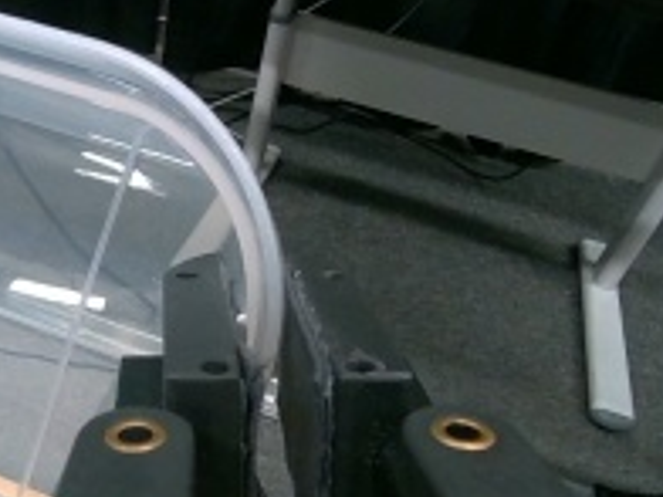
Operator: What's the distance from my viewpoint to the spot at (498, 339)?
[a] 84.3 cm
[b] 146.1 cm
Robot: b
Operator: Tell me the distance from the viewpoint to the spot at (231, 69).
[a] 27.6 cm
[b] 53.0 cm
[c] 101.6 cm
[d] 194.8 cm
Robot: d
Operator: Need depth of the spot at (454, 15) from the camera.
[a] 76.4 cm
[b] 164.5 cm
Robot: b
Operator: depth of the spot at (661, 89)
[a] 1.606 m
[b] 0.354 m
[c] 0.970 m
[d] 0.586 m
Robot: a
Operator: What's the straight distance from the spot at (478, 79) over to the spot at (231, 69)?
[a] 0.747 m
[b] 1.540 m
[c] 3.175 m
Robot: a
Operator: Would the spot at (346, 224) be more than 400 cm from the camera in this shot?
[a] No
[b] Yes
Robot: a
